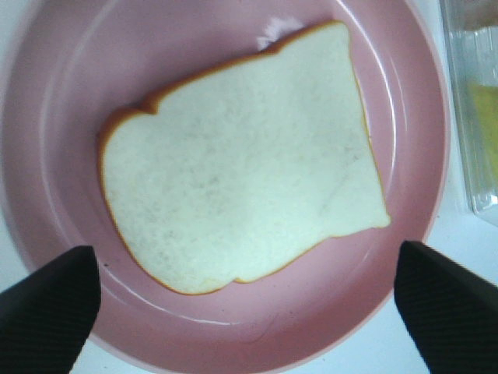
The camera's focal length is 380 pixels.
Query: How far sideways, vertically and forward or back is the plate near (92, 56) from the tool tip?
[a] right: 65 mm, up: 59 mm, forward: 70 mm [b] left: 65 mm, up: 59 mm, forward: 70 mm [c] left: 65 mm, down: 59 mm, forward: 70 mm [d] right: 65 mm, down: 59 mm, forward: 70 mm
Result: b
